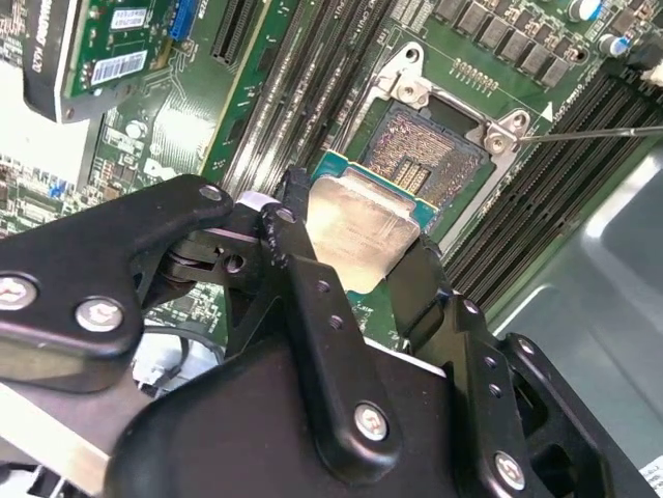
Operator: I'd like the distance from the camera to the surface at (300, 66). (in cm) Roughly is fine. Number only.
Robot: 17
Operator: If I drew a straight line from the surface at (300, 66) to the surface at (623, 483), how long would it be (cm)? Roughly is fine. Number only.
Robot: 16
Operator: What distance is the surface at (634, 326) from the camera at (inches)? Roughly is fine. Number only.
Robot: 6
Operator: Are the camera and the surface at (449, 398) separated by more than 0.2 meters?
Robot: No.
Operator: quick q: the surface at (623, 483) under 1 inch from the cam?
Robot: No.
